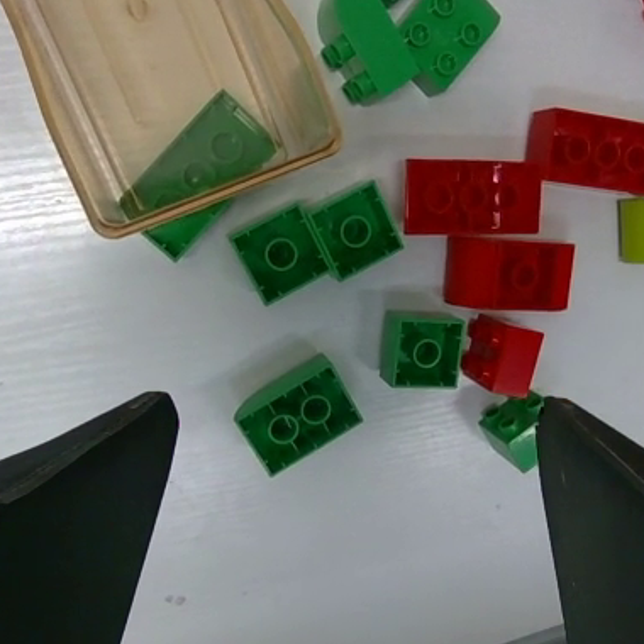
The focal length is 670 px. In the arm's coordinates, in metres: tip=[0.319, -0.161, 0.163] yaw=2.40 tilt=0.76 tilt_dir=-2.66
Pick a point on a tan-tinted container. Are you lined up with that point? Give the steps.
Tan-tinted container: pixel (134, 44)
Spot straight below the gripper: (253, 317)
Offset right in the picture ≈ -0.045 m
Offset up in the picture ≈ 0.110 m
Picture right, in the arm's axes = (cos(yaw), sin(yaw)) = (cos(2.40), sin(2.40)) = (-0.737, 0.675)
Picture up, in the arm's axes = (-sin(yaw), cos(yaw)) = (-0.675, -0.737)
Move = offset right × picture right + offset up × picture up = -0.045 × (-0.737, 0.675) + 0.110 × (-0.675, -0.737) = (-0.041, -0.111) m
Target = tip + move = (0.319, -0.161) + (-0.041, -0.111) = (0.278, -0.272) m
Length of the move = √((-0.041)² + (-0.111)²) = 0.118 m
Lined up (within 0.02 m)? 0.118 ≥ 0.02, so no
